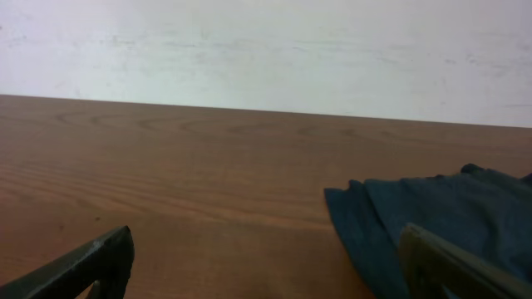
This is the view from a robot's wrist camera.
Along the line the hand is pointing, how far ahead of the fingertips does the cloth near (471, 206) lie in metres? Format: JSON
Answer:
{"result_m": 0.200}
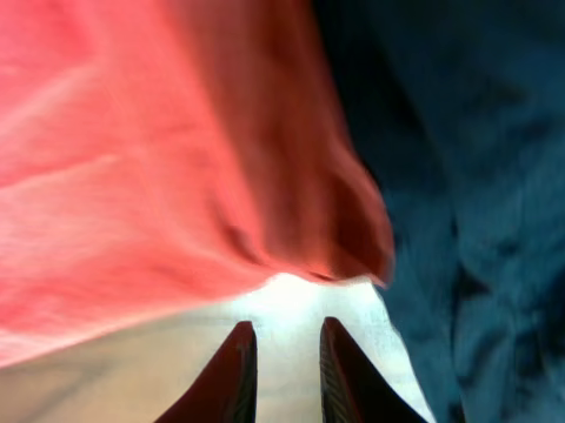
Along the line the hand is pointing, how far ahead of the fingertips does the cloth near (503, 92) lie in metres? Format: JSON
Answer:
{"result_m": 0.035}
